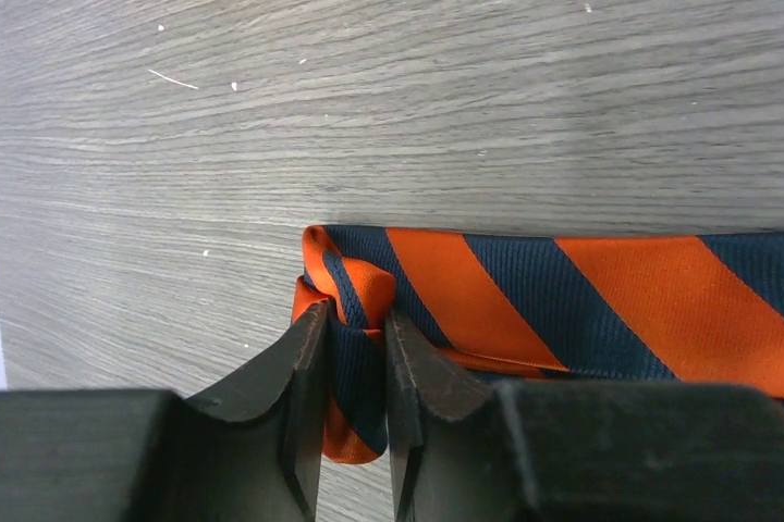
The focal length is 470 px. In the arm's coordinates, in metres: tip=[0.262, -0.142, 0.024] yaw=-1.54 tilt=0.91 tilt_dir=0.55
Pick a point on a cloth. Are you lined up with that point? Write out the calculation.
Cloth: pixel (694, 309)
Spot straight below the gripper: (379, 311)
Error right in the image ≈ 0.087 m
Error up in the image ≈ 0.013 m
Image right, in the arm's axes = (cos(yaw), sin(yaw)) = (cos(-1.54), sin(-1.54)) = (0.031, -1.000)
Image up, in the arm's axes = (-sin(yaw), cos(yaw)) = (1.000, 0.031)
Move = error right × image right + error up × image up = 0.087 × (0.031, -1.000) + 0.013 × (1.000, 0.031) = (0.016, -0.087) m
New position = tip + move = (0.262, -0.142) + (0.016, -0.087) = (0.278, -0.229) m
Length of the move = √(0.016² + (-0.087)²) = 0.088 m
Lined up (within 0.02 m)? 0.088 ≥ 0.02, so no
